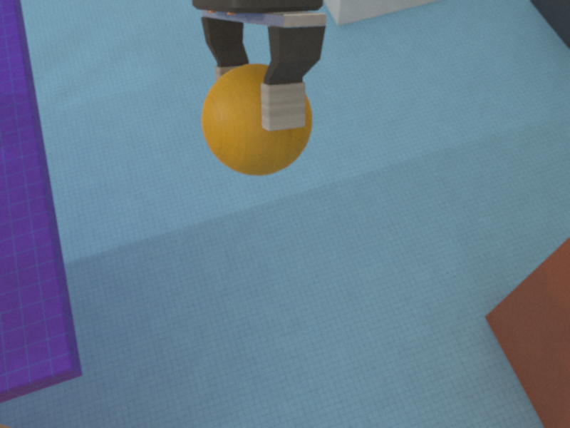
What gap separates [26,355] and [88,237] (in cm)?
77.9

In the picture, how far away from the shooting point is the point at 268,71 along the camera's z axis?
284 mm

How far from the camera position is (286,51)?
0.266m

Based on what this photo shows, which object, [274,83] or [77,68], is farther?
[77,68]

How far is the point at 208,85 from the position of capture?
4.870ft

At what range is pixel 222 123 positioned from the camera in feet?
1.020

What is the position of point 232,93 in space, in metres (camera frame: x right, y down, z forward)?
(-0.030, -0.069, 0.309)

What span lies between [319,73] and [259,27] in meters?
0.249

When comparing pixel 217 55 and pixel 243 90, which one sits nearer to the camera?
pixel 243 90

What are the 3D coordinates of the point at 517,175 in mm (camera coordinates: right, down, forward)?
(581, -95, 1345)

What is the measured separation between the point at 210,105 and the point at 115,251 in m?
1.002

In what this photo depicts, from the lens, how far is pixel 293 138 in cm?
31.7

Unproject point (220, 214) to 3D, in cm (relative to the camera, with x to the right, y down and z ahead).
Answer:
(-15.5, 0.1, 129.2)

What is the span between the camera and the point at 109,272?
122.0 cm

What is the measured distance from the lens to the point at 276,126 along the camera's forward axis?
0.297 meters

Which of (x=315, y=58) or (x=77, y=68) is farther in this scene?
(x=77, y=68)

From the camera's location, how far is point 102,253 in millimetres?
1242

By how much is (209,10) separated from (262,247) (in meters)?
0.960

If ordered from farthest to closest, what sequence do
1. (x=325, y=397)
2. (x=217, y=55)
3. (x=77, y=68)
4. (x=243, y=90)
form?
(x=77, y=68) → (x=325, y=397) → (x=217, y=55) → (x=243, y=90)

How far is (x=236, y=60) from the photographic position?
35.8 centimetres

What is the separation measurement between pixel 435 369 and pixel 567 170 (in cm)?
63.3

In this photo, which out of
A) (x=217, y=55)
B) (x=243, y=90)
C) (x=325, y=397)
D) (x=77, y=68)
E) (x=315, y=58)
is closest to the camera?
(x=315, y=58)

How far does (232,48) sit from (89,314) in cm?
95.8
